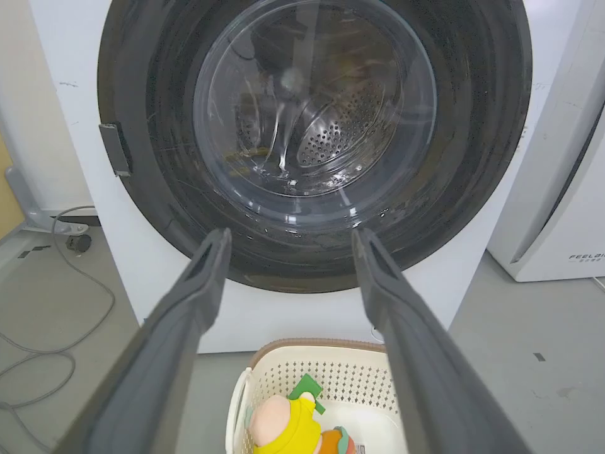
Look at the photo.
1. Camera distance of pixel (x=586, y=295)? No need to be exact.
81cm
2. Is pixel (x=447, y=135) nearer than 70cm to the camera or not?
yes
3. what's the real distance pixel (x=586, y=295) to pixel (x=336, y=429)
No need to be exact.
80cm
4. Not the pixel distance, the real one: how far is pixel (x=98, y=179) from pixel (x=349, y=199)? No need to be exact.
35cm
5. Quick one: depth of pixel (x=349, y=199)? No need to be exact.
48cm
